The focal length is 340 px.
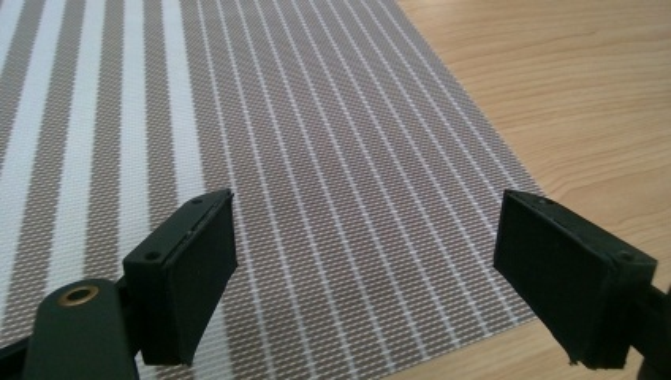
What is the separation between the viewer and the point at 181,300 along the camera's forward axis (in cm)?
6.7

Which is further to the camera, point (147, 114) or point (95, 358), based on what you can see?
point (147, 114)

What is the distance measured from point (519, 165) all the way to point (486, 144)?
19 mm

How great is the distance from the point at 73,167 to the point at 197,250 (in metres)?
0.115

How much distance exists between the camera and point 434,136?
17.9 cm

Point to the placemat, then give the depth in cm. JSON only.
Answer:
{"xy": [317, 159], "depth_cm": 16.3}

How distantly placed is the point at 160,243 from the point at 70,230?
0.093 meters

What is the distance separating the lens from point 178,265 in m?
0.065

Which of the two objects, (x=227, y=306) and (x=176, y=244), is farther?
(x=227, y=306)

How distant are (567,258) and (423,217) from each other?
8.1 cm

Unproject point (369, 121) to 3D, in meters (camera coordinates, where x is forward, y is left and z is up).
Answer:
(0.181, -0.018, 0.036)

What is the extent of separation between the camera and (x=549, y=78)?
0.723 feet

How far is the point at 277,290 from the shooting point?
126 millimetres

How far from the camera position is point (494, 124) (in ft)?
0.624

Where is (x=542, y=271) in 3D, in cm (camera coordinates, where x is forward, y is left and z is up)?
(7.7, -4.7, -1.8)

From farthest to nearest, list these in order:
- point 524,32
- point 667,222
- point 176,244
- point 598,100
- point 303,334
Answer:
1. point 524,32
2. point 598,100
3. point 667,222
4. point 303,334
5. point 176,244

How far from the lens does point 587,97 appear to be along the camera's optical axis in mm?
213

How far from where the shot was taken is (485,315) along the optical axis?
12.8 cm
